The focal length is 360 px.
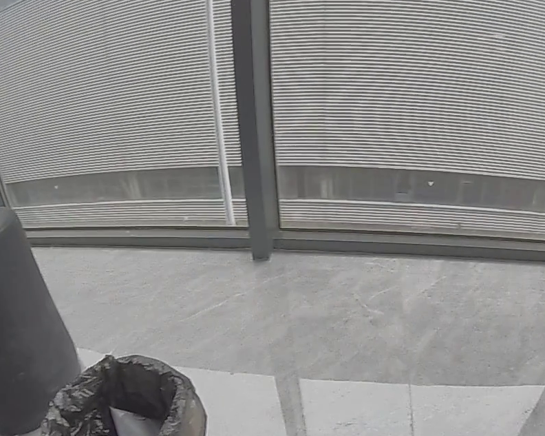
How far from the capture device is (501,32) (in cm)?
93.2

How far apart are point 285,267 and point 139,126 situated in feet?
2.583

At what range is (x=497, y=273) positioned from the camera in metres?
1.045

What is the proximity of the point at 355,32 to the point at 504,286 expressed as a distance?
37.77 inches

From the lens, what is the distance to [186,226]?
1505 millimetres

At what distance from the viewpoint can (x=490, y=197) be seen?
115.0 cm

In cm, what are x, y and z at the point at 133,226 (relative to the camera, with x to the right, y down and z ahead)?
(-61.8, 2.5, 157.5)

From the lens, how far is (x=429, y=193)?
1208mm

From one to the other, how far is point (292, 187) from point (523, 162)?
2.813 feet

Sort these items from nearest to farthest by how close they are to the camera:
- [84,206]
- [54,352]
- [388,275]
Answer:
[54,352]
[388,275]
[84,206]

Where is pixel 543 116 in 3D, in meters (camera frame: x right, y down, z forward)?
(0.906, -0.390, 0.987)

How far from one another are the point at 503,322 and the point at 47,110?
189.0 cm

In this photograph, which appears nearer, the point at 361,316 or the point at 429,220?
the point at 361,316

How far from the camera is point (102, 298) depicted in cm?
118.0

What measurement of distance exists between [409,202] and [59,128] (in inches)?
57.99

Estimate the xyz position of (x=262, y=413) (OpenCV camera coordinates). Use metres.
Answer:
(-0.034, 0.411, 0.688)

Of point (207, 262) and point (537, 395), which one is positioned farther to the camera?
point (207, 262)

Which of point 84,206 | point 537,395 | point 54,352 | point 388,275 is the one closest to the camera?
point 537,395

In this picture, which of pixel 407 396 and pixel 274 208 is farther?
pixel 274 208

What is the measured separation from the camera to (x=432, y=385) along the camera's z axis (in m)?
0.679

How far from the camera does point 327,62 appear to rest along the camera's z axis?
1.124 m

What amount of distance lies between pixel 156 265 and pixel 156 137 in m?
0.485

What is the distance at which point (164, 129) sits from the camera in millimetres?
1357
